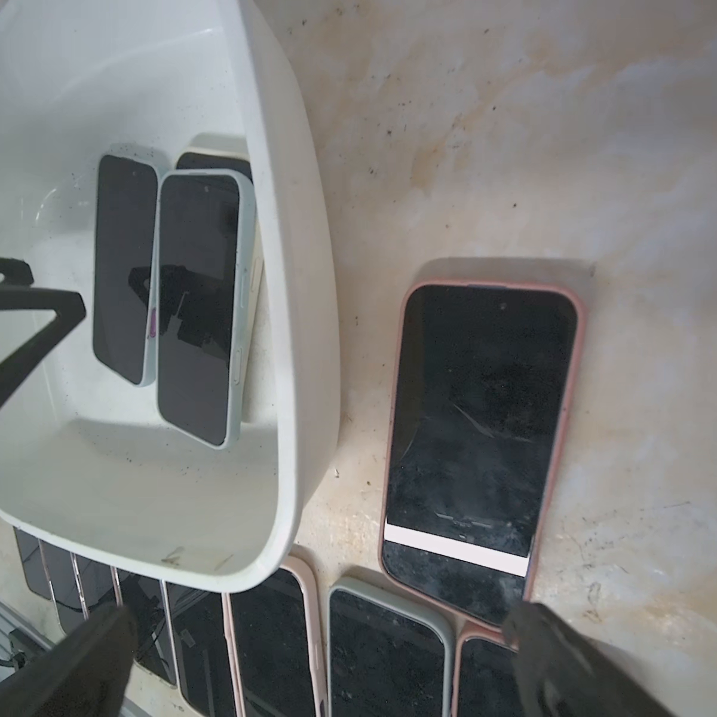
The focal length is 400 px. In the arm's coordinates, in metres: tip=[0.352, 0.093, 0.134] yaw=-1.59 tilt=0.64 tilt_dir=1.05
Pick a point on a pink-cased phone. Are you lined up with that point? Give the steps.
Pink-cased phone: at (426, 279)
Where the gripper would land if lowered straight down: (457, 456)
Error right in the image ≈ -0.016 m
Error up in the image ≈ 0.076 m
Image right, in the arm's axes = (cos(yaw), sin(yaw)) = (cos(-1.59), sin(-1.59)) = (-0.019, -1.000)
Image up, in the arm's axes = (-sin(yaw), cos(yaw)) = (1.000, -0.019)
Move = error right * image right + error up * image up = -0.016 * (-0.019, -1.000) + 0.076 * (1.000, -0.019) = (0.076, 0.015) m
New position = tip + move = (0.352, 0.093) + (0.076, 0.015) = (0.428, 0.108) m
Distance to move = sqrt(0.076^2 + 0.015^2) = 0.077 m
Lined up (within 0.02 m)? 0.077 >= 0.02, so no
